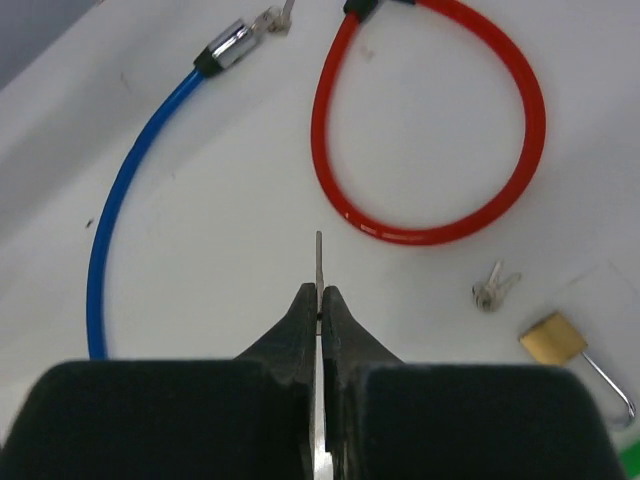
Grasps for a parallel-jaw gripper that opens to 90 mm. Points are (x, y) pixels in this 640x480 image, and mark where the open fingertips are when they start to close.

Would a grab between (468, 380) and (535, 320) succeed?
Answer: No

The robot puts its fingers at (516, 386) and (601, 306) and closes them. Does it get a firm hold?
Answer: Yes

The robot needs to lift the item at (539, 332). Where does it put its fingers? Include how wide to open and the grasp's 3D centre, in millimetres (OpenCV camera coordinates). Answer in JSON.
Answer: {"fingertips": [[542, 375], [561, 297]], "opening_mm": 50, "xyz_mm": [144, 58, 245]}

